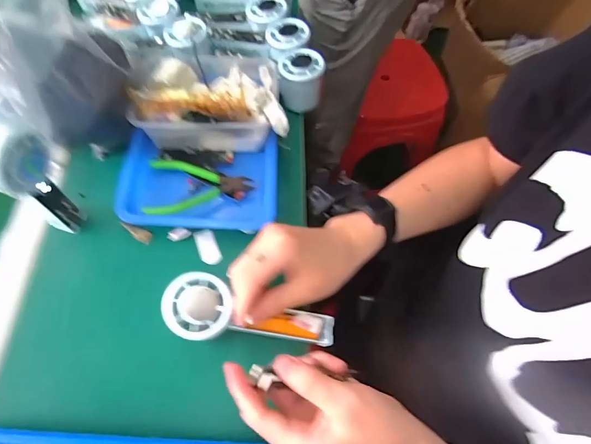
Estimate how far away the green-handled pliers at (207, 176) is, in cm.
39.6
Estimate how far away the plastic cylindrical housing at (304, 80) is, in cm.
45.5
